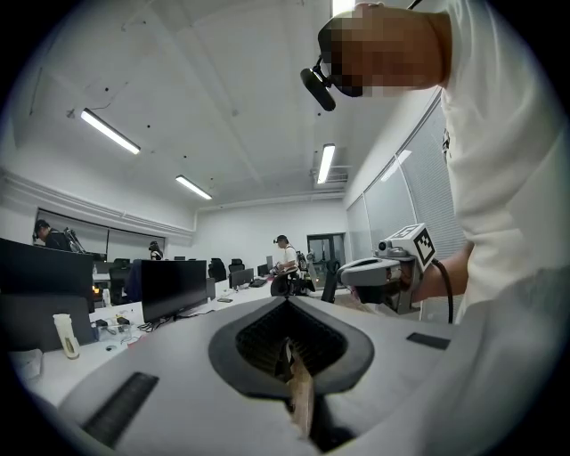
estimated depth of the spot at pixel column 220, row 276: 3.0 meters
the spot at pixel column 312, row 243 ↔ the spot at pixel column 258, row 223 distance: 1.7 meters
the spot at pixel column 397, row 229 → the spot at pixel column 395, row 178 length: 0.7 meters
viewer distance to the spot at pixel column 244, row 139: 2.5 meters
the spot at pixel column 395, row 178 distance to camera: 1.5 meters
